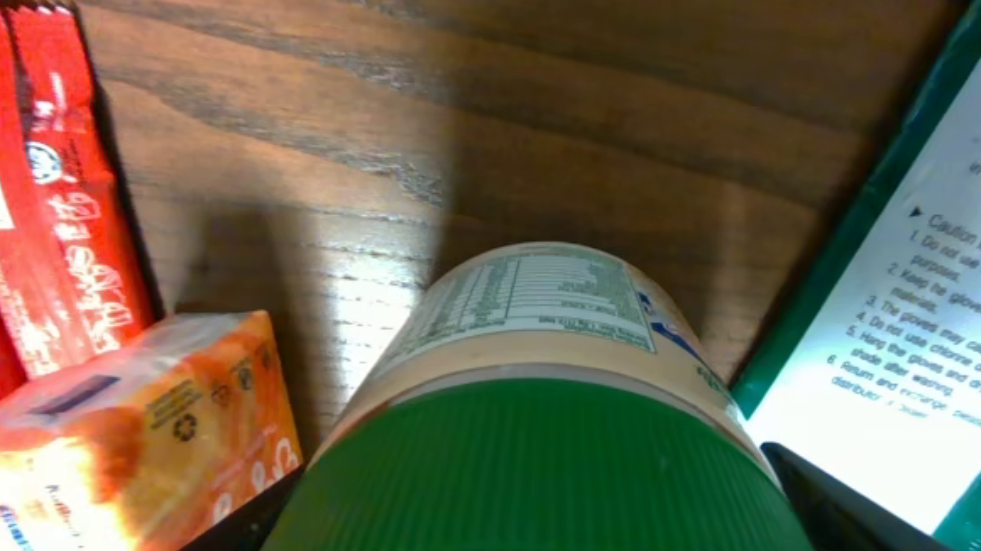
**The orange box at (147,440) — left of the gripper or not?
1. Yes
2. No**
1.

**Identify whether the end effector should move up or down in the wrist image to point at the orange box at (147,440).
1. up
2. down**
1.

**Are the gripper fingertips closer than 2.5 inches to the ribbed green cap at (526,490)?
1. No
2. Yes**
2.

